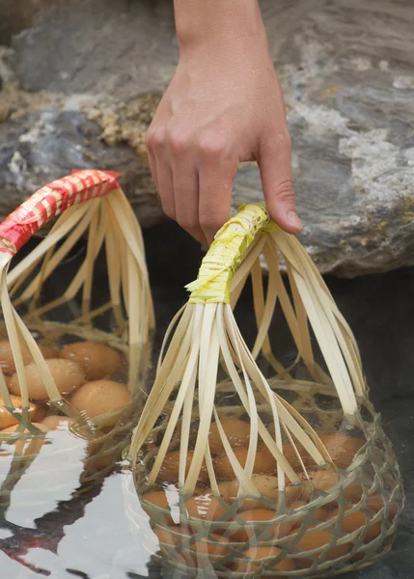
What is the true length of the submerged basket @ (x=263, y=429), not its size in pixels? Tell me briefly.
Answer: close to 0.246 metres
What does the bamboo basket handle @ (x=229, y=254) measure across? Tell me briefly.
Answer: 0.023 metres
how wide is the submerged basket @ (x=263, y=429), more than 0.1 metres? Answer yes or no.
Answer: Yes.
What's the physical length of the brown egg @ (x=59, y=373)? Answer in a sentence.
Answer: I'd say 0.058 metres.
